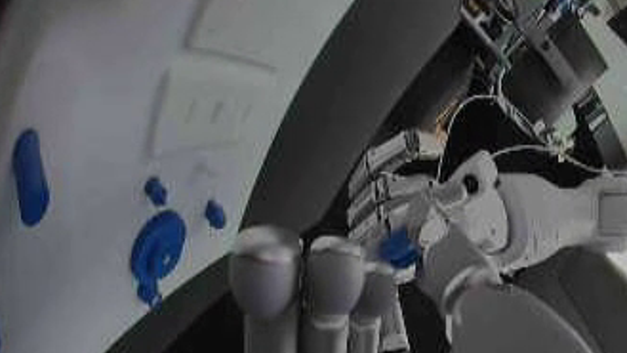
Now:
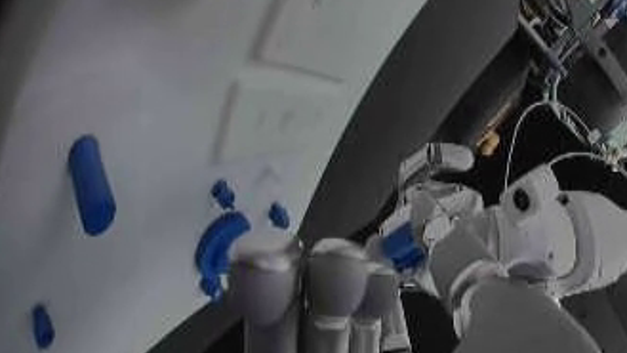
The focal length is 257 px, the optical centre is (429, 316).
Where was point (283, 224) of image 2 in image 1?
[218, 224]
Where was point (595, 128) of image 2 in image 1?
[539, 119]
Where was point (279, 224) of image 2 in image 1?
[215, 224]
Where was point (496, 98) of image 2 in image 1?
[441, 93]
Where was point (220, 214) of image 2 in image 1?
[153, 213]
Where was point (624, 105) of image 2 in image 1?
[567, 95]
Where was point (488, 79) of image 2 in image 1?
[433, 74]
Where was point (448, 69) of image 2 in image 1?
[389, 61]
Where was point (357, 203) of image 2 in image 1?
[299, 201]
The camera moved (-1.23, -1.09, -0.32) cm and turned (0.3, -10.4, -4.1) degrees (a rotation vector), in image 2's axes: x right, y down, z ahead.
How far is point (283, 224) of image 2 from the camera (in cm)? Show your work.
Match in image 1: (218, 224)
Lens distortion: too large to triangulate
Depth ≈ 24.4 cm
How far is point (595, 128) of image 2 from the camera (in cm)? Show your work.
Match in image 1: (539, 119)
Lens distortion: too large to triangulate
Depth ≈ 91.3 cm
